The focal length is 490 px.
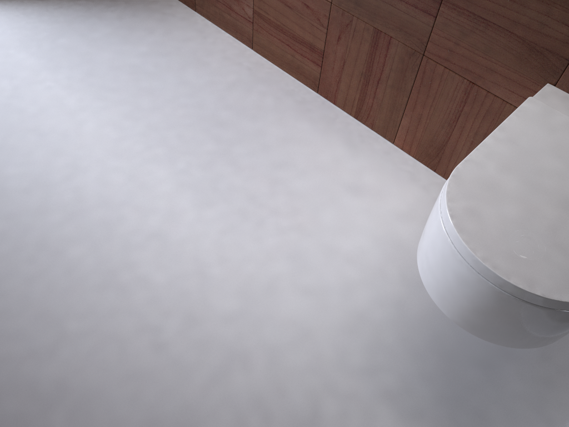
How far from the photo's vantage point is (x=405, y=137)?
1.46m

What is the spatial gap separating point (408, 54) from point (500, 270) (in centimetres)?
75

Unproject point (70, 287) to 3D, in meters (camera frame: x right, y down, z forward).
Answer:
(-0.50, 0.17, 1.14)

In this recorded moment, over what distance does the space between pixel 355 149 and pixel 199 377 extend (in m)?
0.81

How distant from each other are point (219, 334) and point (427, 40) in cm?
87

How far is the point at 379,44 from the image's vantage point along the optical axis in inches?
52.9

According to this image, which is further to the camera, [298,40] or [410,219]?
[298,40]

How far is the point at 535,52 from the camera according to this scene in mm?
1058

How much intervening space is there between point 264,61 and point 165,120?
44 cm

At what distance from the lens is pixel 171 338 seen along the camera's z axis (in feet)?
3.56

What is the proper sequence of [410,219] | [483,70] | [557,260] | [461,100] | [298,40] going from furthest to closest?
1. [298,40]
2. [410,219]
3. [461,100]
4. [483,70]
5. [557,260]

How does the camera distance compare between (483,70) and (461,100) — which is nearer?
(483,70)

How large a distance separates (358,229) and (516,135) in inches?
19.3

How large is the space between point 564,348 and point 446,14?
82 centimetres

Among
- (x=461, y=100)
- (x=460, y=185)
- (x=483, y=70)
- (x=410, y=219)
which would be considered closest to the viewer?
(x=460, y=185)

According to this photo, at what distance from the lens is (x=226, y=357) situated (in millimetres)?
1068

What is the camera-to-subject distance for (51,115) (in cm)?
149

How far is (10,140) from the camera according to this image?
141 cm

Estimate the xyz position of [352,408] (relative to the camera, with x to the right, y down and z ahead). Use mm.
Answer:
(141, 404, 1021)

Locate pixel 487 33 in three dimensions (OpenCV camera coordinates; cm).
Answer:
(46, -41, 111)

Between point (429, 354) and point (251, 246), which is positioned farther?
point (251, 246)

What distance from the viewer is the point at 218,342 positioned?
1.09 metres

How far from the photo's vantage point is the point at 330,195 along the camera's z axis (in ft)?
4.50
